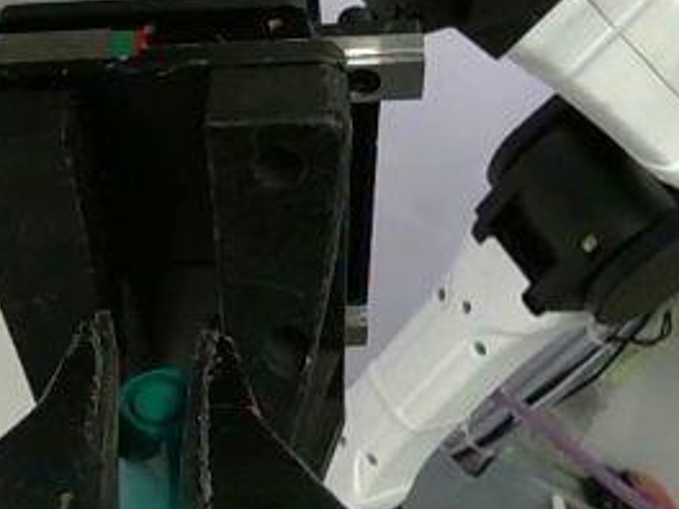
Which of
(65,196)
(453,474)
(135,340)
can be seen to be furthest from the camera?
(453,474)

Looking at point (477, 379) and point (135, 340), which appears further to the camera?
point (477, 379)

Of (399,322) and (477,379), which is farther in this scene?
(399,322)

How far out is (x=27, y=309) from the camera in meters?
0.16

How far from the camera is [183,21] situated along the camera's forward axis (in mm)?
157

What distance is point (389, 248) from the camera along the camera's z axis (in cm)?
89.9

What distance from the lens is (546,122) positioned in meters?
0.48

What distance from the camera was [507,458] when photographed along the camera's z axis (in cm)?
103.9

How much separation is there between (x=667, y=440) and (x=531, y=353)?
2.352 feet

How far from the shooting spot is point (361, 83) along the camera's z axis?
0.16 m

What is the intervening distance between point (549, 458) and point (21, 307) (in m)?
0.99

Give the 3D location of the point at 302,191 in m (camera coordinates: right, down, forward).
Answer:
(-0.006, -0.009, 0.151)

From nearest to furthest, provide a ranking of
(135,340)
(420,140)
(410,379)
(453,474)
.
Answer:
(135,340) < (410,379) < (420,140) < (453,474)

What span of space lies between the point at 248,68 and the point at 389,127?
68.3 cm

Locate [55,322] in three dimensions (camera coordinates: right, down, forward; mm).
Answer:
(-48, 11, 165)

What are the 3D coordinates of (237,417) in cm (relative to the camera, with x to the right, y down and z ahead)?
(-1.1, 1.7, 10.7)

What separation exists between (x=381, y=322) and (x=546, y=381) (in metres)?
0.16

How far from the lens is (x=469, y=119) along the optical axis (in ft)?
2.72

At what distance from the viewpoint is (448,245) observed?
35.45 inches

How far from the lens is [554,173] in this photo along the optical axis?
47.4cm

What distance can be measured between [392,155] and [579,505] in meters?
0.46

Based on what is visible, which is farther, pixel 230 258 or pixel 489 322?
pixel 489 322
